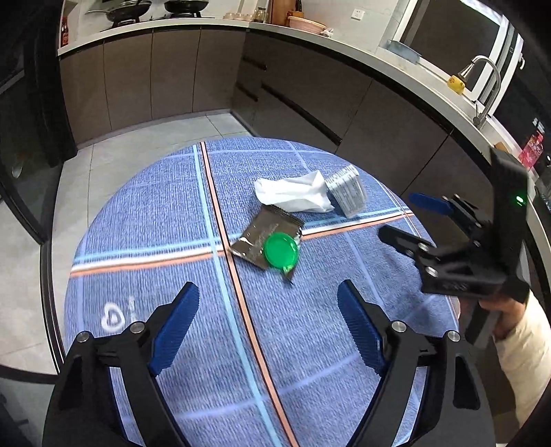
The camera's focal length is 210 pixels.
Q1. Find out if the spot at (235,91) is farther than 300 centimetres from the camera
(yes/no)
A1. No

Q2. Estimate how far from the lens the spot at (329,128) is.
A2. Around 83.0 centimetres

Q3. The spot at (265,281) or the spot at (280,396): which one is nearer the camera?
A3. The spot at (280,396)

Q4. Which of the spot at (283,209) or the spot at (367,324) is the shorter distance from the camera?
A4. The spot at (367,324)

